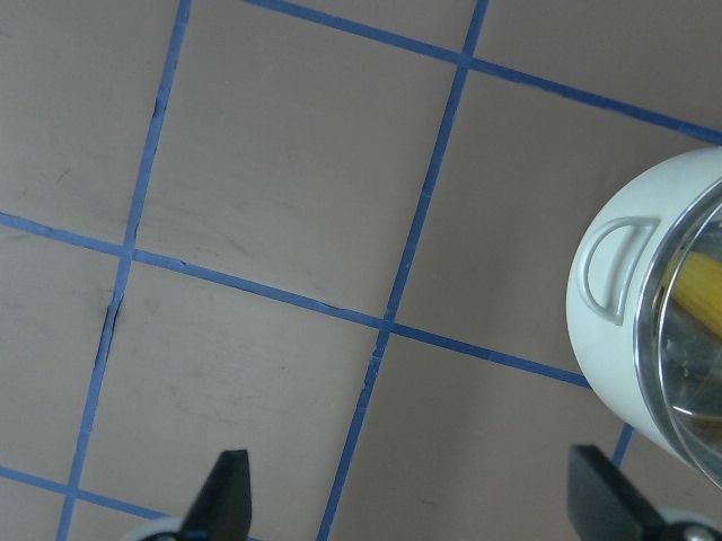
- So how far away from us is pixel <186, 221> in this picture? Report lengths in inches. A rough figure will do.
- 18in.
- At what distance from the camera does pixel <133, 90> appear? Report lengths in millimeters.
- 449mm.
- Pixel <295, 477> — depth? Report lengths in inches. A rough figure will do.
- 19in.
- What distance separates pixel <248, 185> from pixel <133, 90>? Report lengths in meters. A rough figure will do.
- 0.13m.
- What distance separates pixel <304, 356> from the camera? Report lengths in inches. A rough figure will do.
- 19in.
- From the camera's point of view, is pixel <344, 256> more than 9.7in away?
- Yes.
